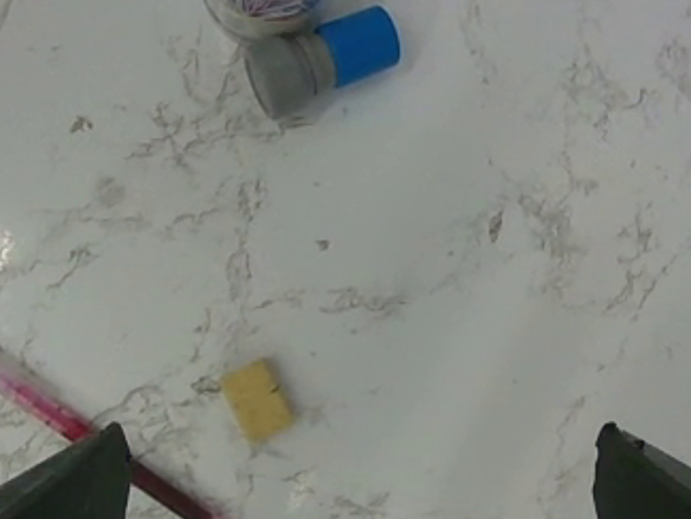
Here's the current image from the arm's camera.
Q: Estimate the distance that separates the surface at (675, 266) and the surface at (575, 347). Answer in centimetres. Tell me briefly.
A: Going straight from the surface at (675, 266) to the surface at (575, 347) covers 6.4 cm.
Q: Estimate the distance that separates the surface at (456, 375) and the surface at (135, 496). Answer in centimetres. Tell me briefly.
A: Going straight from the surface at (456, 375) to the surface at (135, 496) covers 15.4 cm.
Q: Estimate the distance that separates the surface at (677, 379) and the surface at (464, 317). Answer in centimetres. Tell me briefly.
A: Going straight from the surface at (677, 379) to the surface at (464, 317) covers 10.9 cm.
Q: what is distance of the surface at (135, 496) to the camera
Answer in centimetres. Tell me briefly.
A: The surface at (135, 496) lies at roughly 36.0 cm from the camera.
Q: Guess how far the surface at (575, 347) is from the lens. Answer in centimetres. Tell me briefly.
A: The surface at (575, 347) lies at roughly 38.7 cm from the camera.
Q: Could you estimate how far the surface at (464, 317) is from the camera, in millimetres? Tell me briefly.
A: Relative to the camera, the surface at (464, 317) sits at a depth of 383 mm.
